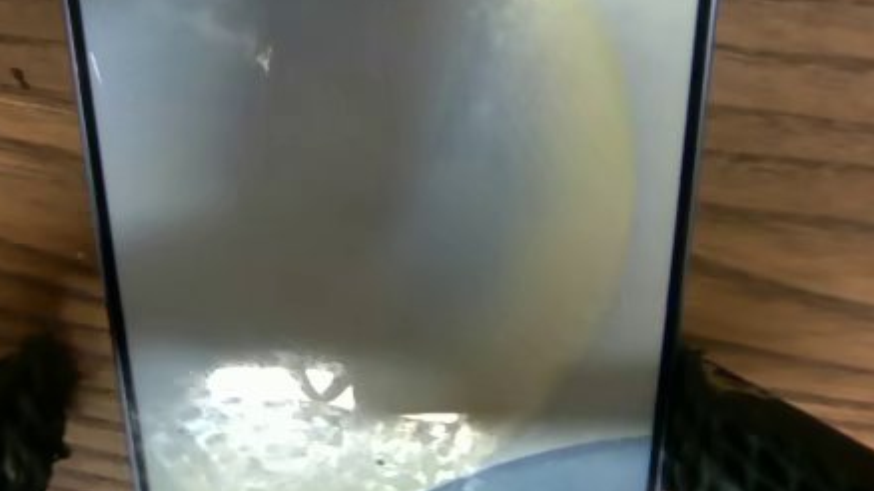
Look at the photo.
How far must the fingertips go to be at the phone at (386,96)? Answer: It's 43 mm.
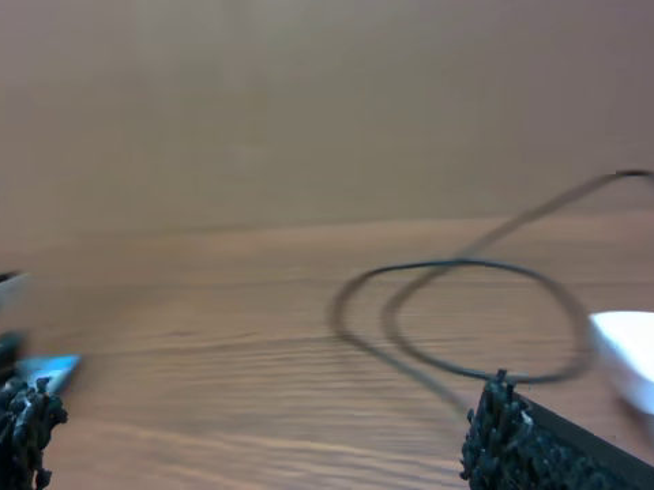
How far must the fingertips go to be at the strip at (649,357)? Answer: It's 290 mm.
